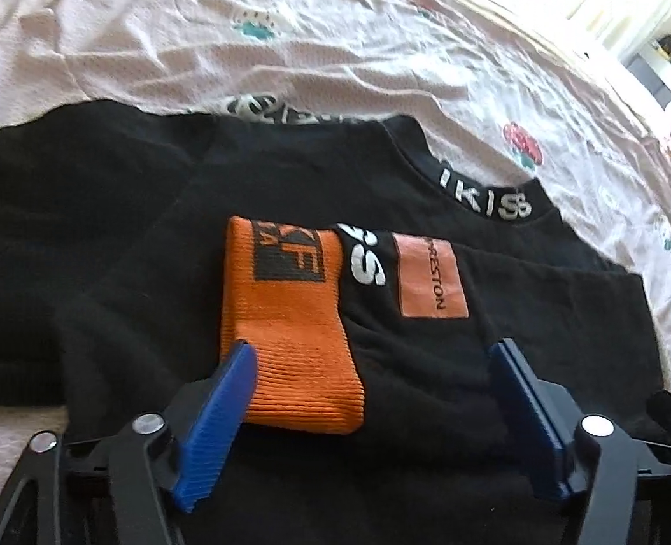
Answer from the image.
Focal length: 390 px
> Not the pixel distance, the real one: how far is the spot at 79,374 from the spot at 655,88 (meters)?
approximately 3.356m
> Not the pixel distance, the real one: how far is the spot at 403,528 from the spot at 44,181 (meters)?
approximately 0.212m
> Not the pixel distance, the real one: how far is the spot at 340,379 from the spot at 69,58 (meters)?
approximately 0.260m
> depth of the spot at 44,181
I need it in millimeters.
approximately 142mm
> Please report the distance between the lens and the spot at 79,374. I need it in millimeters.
approximately 102mm
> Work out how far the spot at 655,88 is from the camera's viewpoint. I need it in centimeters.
approximately 194.8cm
